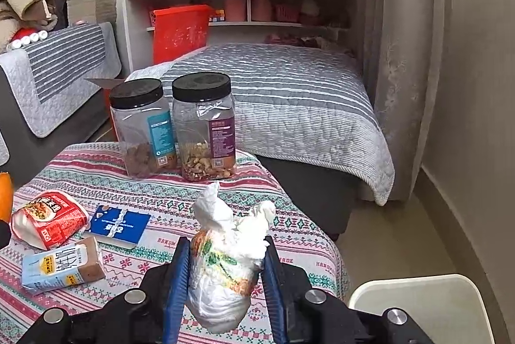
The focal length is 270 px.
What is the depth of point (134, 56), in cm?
103.2
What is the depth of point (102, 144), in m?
0.566
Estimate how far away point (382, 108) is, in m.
0.580
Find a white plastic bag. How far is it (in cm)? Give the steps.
Location: (228, 249)
Endpoints: (191, 251), (260, 268)
Size in the image = √((260 - 191)² + (268 - 251)²) = 71 px
True size ≈ 2.9 cm
Distance from the camera = focal length × true size / size in the image = 270 × 2.9 / 71 = 11.0 cm
